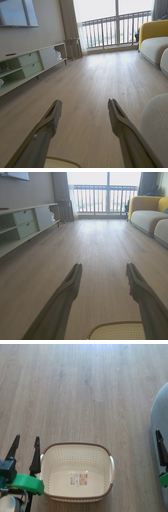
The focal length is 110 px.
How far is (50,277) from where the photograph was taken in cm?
101.1

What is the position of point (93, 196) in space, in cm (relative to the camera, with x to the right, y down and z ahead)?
(27.2, -178.7, 334.4)

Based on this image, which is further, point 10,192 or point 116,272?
point 10,192

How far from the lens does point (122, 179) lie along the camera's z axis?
303.2 cm

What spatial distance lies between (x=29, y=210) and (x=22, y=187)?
71.7cm

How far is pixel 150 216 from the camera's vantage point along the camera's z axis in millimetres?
1664

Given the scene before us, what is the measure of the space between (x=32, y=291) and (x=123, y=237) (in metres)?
1.440

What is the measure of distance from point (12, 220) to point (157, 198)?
263.3 centimetres

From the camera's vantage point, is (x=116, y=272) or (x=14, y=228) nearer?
(x=116, y=272)

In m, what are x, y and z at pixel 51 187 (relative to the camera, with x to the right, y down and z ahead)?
(-0.807, -1.712, 2.970)

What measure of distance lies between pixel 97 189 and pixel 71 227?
1.621 m

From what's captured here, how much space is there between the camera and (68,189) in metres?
3.059

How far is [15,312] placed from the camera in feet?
2.428

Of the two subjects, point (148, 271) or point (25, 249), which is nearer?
point (148, 271)

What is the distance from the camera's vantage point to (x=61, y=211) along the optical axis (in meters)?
3.004

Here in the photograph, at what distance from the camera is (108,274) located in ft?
3.159

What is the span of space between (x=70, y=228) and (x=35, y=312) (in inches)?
76.85

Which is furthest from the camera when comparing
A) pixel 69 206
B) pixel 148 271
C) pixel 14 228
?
pixel 69 206

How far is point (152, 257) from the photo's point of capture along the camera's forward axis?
1.126 metres

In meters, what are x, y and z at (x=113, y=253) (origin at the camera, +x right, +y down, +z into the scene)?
(0.345, -0.028, 1.292)

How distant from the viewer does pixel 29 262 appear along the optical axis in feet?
4.185

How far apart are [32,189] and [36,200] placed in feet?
0.633

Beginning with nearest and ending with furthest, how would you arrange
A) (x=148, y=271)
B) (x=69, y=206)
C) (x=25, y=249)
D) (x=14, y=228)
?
(x=148, y=271) → (x=14, y=228) → (x=25, y=249) → (x=69, y=206)
